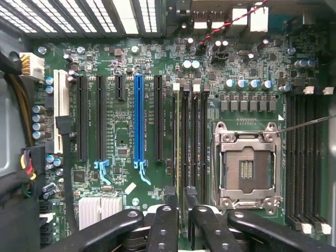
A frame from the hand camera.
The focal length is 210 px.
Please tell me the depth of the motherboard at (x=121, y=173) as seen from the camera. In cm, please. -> about 23 centimeters
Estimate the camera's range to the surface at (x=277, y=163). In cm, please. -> about 23 centimeters
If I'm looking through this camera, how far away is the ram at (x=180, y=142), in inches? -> about 9 inches
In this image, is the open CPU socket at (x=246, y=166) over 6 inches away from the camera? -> yes
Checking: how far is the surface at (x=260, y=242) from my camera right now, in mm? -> about 90 millimeters
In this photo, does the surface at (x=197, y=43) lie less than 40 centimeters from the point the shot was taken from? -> yes
